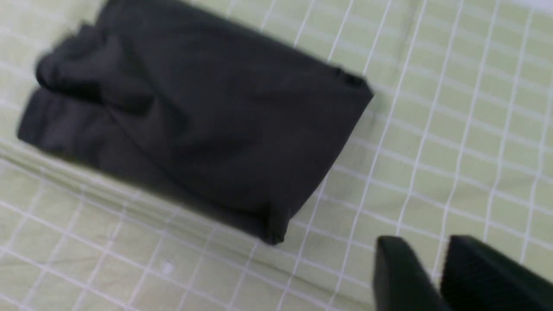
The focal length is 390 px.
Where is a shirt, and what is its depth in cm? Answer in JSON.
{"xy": [195, 121], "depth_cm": 42.6}
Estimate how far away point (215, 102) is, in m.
0.449
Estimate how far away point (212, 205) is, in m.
0.435
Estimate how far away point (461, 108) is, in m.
0.512
